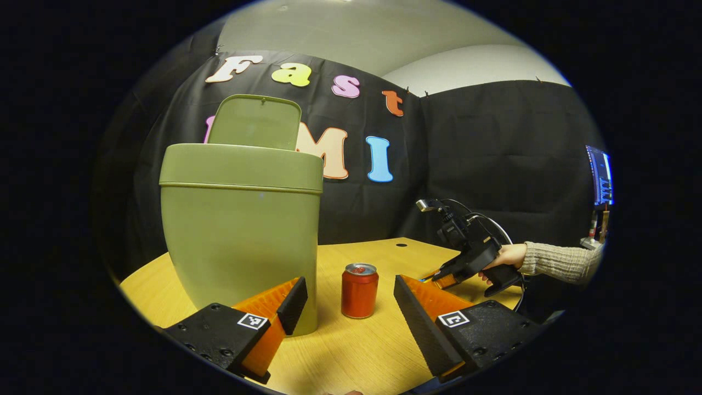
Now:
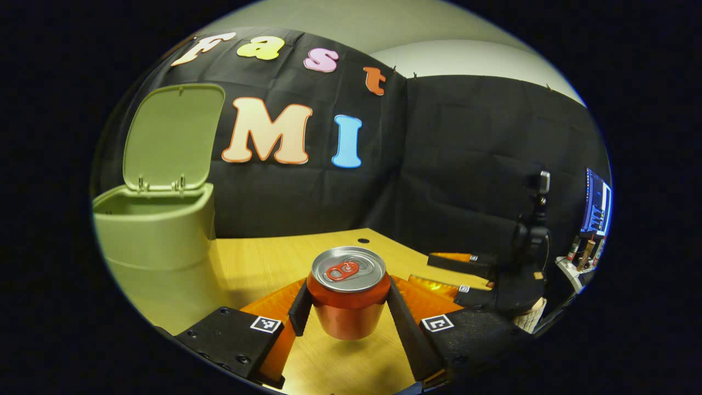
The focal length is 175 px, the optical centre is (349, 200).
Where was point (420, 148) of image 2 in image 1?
[442, 160]
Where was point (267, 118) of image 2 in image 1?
[311, 139]
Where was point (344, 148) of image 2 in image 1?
[377, 165]
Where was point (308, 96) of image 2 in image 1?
[341, 120]
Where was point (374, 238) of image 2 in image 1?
[410, 243]
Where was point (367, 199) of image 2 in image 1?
[401, 210]
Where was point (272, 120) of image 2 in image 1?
[315, 141]
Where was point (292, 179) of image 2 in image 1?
[336, 193]
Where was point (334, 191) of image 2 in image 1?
[373, 203]
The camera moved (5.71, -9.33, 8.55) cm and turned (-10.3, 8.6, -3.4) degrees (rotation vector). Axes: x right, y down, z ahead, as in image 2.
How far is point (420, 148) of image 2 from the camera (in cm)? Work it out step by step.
In image 1: (442, 160)
Lens distortion: too large to triangulate
Depth by eye ≈ 87.8 cm
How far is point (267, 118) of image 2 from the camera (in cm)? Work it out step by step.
In image 1: (311, 139)
Lens distortion: too large to triangulate
Depth by eye ≈ 54.6 cm
